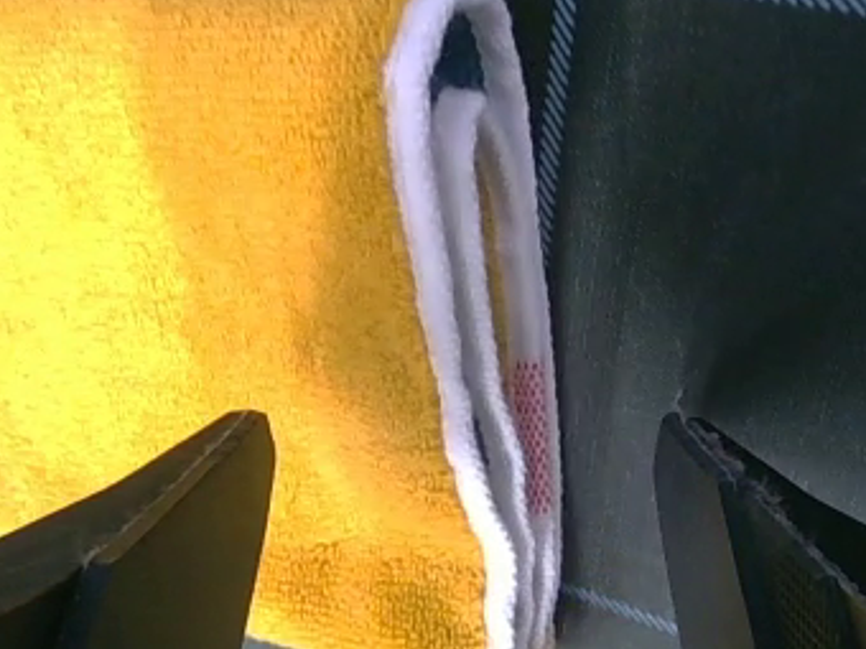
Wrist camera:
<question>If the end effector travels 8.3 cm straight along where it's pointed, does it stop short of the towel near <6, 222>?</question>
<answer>no</answer>
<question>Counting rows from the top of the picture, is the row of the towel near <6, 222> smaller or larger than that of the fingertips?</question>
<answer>smaller</answer>
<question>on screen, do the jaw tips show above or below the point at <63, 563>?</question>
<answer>above</answer>
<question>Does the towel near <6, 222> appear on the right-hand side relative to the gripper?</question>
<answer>no</answer>
